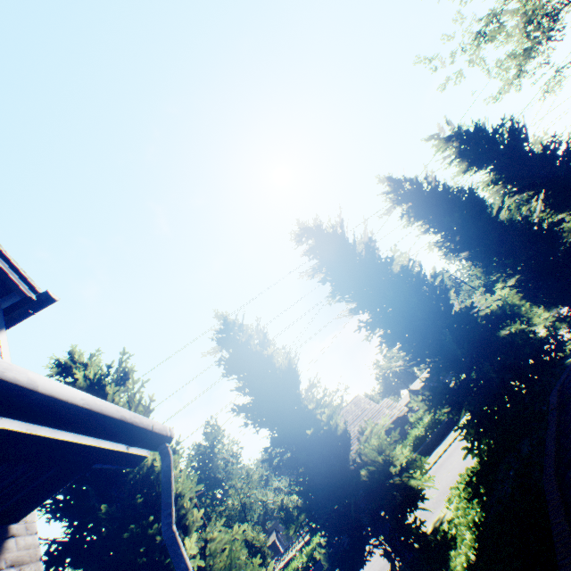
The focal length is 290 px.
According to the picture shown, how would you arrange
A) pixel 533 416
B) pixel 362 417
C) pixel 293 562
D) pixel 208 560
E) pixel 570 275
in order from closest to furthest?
pixel 533 416
pixel 208 560
pixel 570 275
pixel 293 562
pixel 362 417

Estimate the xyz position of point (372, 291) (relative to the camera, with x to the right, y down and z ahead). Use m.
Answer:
(3.54, 0.24, 11.62)

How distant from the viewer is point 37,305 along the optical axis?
15.7ft

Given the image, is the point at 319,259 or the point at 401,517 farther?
the point at 319,259

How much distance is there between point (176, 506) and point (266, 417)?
3.34 meters

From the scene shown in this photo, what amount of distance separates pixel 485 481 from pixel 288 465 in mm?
5319

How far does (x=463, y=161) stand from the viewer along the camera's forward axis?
53.6 feet

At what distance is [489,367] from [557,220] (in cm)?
4101

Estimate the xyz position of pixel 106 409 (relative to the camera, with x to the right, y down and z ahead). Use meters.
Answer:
(-1.34, 0.93, 2.14)

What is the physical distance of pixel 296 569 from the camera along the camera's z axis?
65.6ft

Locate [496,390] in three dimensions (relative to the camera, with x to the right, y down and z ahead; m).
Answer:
(5.82, 2.89, 7.88)

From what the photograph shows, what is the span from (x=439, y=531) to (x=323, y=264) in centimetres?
865

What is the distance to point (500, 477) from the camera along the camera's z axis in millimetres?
4750

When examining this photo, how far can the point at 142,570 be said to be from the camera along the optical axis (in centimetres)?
697

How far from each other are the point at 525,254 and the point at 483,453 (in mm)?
7448

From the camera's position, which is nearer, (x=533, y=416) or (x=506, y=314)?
(x=533, y=416)

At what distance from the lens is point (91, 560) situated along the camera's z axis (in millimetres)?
7438

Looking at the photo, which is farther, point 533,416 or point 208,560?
point 208,560

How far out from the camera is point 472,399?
26.9ft

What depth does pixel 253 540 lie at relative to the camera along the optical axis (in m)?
42.8

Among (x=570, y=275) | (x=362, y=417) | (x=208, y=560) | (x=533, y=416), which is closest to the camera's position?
(x=533, y=416)

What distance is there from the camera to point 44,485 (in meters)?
2.54

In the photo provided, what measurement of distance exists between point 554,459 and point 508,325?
4536 millimetres
